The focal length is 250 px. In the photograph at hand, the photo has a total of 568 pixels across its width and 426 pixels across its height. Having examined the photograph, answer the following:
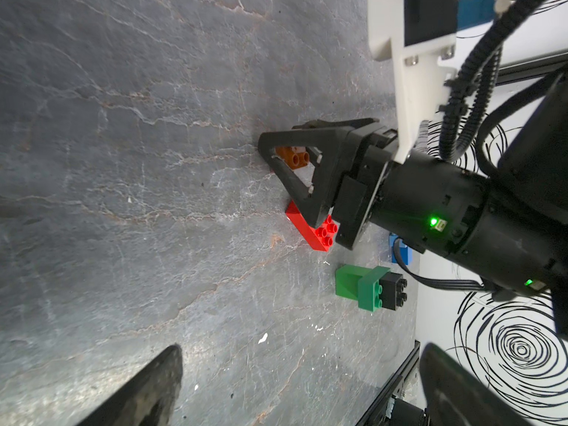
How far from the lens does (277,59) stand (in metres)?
0.225

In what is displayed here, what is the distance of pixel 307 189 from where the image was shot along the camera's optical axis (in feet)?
0.610

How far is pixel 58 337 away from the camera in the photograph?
122 mm

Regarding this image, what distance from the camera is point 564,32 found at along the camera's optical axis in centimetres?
52.5

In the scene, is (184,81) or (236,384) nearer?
(184,81)

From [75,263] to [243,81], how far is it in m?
0.154

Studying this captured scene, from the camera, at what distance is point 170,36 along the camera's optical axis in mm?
155

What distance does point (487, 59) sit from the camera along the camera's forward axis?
0.125m

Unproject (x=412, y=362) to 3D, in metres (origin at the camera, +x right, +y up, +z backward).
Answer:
(0.351, -0.380, -0.650)

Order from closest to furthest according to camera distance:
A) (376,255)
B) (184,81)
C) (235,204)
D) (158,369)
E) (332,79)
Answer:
(158,369), (184,81), (235,204), (332,79), (376,255)

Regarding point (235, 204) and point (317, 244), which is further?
point (317, 244)

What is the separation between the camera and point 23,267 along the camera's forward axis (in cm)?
11.3

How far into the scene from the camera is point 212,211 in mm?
180

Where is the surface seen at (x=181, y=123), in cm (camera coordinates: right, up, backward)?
(-6.4, 5.3, -16.2)

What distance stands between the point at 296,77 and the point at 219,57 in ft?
0.293

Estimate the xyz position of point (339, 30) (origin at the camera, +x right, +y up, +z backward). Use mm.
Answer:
(70, 211, -304)

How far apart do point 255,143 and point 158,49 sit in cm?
8.4

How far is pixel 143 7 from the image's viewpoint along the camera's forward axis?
0.143 metres

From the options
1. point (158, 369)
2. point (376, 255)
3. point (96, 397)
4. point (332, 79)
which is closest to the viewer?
point (158, 369)

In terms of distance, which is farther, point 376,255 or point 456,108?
point 376,255

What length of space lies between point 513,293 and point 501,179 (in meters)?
0.069

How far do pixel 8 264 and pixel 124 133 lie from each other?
0.072m

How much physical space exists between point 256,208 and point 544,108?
18.1 cm
